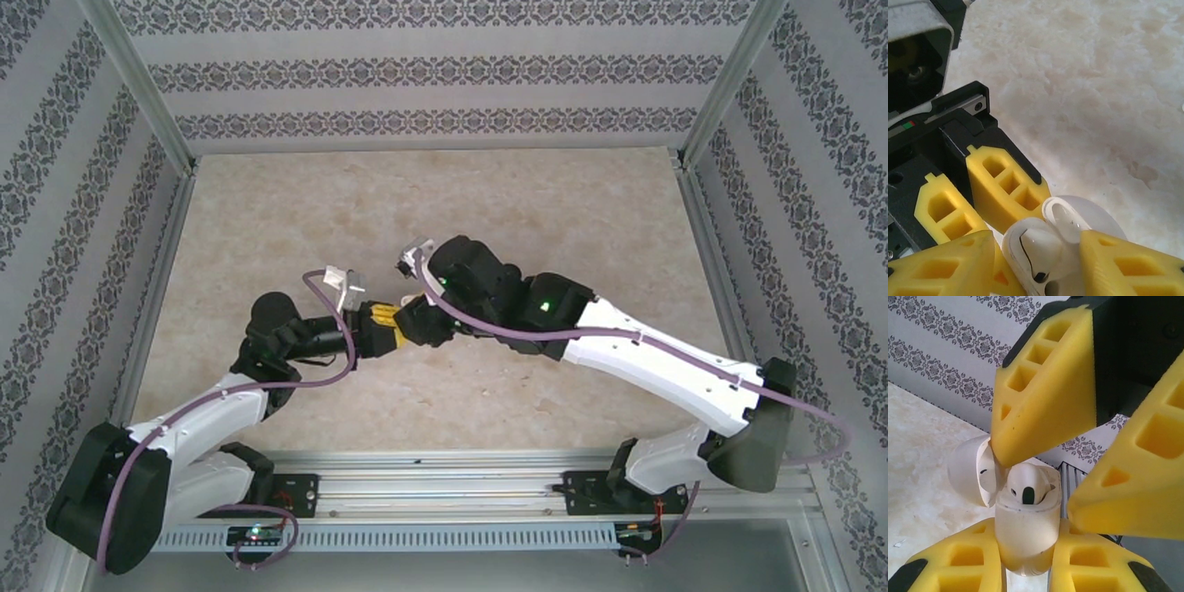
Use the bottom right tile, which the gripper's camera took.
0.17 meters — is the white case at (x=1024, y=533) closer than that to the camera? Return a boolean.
true
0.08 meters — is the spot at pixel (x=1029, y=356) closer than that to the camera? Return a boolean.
false
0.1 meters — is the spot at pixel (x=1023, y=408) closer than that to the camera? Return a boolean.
true
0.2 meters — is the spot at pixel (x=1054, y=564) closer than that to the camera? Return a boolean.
true
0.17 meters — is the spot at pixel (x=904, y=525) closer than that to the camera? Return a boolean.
false
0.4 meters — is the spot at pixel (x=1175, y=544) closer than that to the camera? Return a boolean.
false
